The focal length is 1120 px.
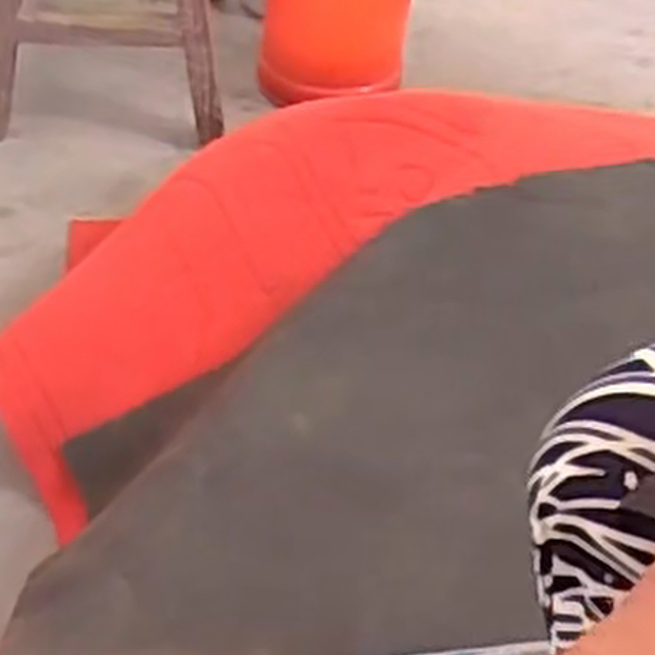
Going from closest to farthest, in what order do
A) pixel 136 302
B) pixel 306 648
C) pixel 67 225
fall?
pixel 306 648 → pixel 136 302 → pixel 67 225

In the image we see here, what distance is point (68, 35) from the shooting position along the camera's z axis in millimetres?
1077

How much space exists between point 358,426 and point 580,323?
0.155 metres

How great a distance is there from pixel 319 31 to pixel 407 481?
0.674 metres

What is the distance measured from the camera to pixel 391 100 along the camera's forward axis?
86.6 cm

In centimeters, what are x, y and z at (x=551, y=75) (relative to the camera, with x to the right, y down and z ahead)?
(26.3, -29.8, 133.9)

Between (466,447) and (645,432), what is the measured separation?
11.66 inches

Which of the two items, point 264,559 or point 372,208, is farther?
point 372,208

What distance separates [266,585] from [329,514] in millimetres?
55

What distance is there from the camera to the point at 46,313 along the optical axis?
2.637 ft

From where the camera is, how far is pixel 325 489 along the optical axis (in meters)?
0.623

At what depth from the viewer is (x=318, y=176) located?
2.746ft

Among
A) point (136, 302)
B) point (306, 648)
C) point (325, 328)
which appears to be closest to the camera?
point (306, 648)

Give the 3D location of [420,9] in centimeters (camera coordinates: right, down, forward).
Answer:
(11.3, -38.8, 136.3)

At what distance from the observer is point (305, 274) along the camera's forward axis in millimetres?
840

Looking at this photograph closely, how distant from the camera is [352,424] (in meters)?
0.659

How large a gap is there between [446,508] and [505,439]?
0.057 meters

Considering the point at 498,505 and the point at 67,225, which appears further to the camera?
the point at 67,225

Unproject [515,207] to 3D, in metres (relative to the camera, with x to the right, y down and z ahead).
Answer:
(0.124, -0.081, 0.758)

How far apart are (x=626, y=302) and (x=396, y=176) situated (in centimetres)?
20.0

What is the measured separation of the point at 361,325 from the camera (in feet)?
2.335

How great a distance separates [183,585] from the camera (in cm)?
59.0

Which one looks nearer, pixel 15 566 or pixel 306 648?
pixel 306 648
